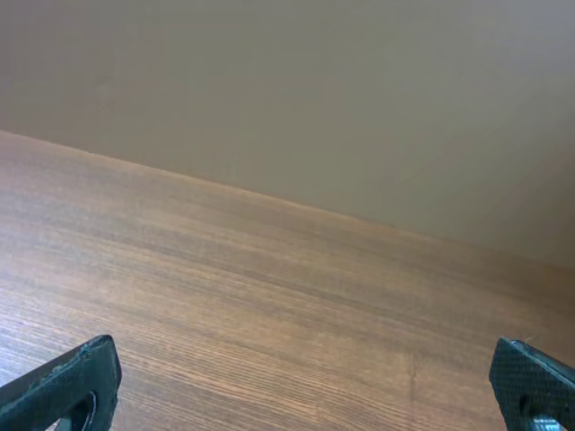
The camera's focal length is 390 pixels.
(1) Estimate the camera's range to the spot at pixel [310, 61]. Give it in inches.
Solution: 20.9 inches.
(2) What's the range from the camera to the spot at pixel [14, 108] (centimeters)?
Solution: 69.4 centimeters.
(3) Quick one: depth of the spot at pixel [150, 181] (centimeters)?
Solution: 62.2 centimeters.
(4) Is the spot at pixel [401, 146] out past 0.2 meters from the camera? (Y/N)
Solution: Y.
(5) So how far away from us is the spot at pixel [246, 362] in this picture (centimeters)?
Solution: 33.0 centimeters.
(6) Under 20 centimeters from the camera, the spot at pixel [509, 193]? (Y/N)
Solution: N.
